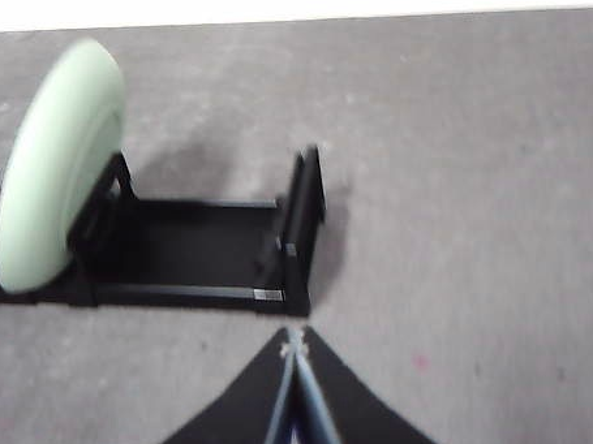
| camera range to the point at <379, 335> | 426 millimetres |
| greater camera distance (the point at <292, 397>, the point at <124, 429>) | the point at <124, 429> |
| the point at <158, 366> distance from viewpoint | 429 millimetres |
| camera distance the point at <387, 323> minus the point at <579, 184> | -78 millimetres |
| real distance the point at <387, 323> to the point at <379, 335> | 12 millimetres |
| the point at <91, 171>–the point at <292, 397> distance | 371 millimetres |
